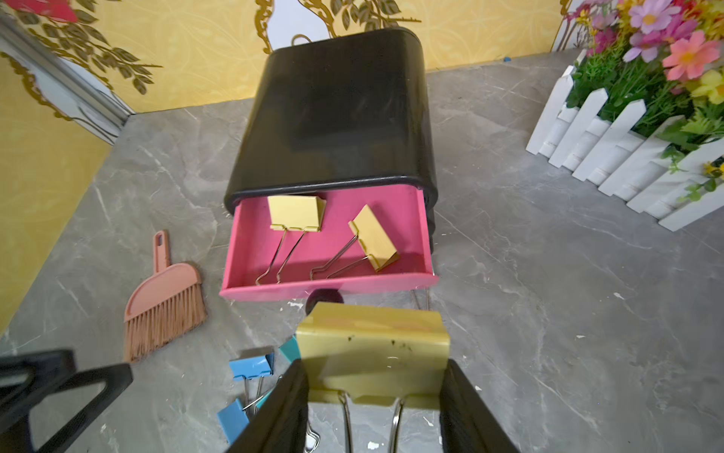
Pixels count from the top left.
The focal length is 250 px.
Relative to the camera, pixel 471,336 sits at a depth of 309mm.
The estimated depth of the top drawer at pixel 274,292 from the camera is 209mm.
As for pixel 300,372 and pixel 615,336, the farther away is pixel 615,336.
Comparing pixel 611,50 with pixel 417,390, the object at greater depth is pixel 611,50.
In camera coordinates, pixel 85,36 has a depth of 505mm.
